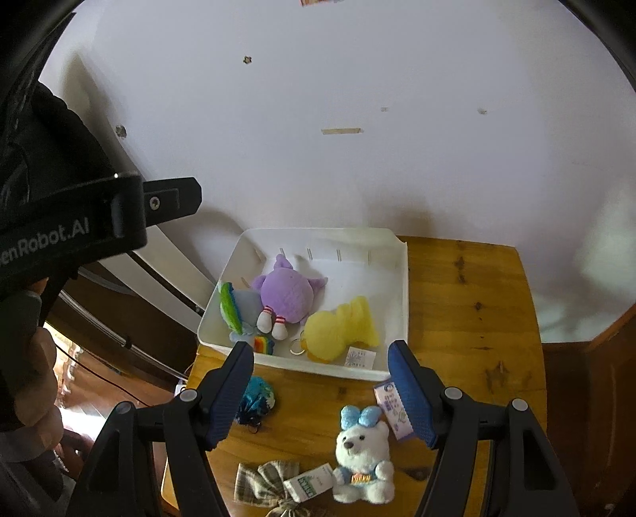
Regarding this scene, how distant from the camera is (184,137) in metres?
0.395

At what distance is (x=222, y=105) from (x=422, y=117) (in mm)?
338

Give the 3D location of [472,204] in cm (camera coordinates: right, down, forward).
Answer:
(29.7, -13.4, 38.5)

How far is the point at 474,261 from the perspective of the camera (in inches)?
16.61

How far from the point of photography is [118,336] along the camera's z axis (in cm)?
50.7

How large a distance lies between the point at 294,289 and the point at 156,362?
61.8 cm

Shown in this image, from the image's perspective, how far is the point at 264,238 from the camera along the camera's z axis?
0.473 m

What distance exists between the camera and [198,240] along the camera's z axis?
67.3 cm

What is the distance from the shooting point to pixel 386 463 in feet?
0.690

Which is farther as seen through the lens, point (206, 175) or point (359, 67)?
point (206, 175)

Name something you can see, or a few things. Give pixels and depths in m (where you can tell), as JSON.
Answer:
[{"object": "tabletop", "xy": [469, 302], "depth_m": 0.378}, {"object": "pink packet", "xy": [393, 409], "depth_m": 0.283}, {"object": "small green-and-white carton", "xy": [310, 482], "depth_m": 0.223}, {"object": "tray", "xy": [402, 278]}, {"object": "blue bow", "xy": [351, 417], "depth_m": 0.285}, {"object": "blue-green ball toy", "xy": [256, 400], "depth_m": 0.324}]

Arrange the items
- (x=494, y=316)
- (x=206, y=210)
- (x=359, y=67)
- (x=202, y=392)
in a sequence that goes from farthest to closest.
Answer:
(x=206, y=210)
(x=494, y=316)
(x=359, y=67)
(x=202, y=392)

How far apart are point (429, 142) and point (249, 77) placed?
31.0 cm

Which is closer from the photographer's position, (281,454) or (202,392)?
(202,392)

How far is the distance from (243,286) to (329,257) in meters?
0.175

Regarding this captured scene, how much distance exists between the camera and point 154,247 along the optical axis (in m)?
0.382

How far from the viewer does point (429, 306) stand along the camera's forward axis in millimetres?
392

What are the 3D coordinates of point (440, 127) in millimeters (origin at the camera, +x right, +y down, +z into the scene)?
(192, -230, 296)
